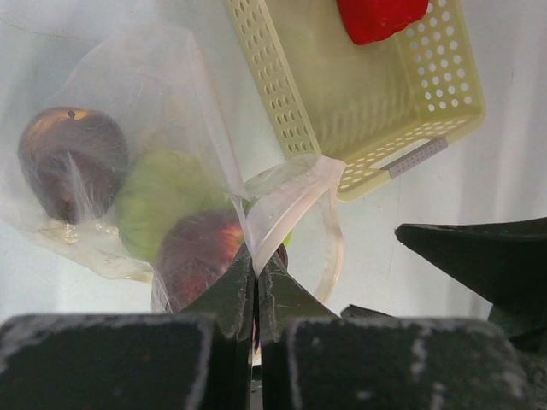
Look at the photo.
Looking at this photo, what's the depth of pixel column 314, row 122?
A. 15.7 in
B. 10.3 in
A
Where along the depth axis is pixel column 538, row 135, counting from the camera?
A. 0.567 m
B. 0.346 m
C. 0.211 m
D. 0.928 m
A
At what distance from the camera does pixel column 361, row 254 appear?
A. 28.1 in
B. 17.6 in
B
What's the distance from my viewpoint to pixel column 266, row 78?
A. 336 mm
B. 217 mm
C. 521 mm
A
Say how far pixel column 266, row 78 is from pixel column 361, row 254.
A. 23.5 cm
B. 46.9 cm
A
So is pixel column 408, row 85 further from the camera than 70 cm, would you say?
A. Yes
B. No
B
